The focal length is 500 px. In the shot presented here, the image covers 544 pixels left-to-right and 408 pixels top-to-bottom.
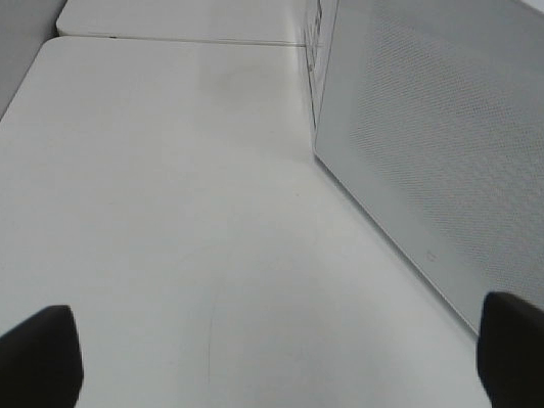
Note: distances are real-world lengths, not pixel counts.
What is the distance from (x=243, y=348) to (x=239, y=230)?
0.12m

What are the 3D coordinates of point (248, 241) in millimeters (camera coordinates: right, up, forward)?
(-22, -35, 473)

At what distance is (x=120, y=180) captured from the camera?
1.695 feet

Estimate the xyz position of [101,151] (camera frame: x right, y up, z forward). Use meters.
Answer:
(-0.183, 0.056, 0.544)

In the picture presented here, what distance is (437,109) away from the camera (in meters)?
0.36

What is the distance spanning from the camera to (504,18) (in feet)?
0.96

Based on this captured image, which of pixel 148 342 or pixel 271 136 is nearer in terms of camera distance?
pixel 148 342

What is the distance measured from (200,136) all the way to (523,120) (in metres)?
0.35

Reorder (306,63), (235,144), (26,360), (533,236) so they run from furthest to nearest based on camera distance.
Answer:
1. (306,63)
2. (235,144)
3. (533,236)
4. (26,360)

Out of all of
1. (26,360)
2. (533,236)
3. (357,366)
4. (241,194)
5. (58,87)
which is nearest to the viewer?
(26,360)

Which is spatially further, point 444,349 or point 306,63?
point 306,63

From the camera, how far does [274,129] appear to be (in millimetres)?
585

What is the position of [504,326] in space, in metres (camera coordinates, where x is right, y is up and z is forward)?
(0.049, -0.026, 0.108)

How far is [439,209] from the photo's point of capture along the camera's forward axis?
0.40m

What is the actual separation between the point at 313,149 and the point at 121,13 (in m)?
0.38

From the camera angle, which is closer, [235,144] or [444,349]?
[444,349]

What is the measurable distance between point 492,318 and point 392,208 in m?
0.35

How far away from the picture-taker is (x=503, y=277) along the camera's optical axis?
364mm

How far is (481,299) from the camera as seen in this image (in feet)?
1.29

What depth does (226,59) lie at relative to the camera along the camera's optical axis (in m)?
0.68

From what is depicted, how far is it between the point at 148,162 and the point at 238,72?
0.20m

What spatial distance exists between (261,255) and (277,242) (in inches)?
0.83

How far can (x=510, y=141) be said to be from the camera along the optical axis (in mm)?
318
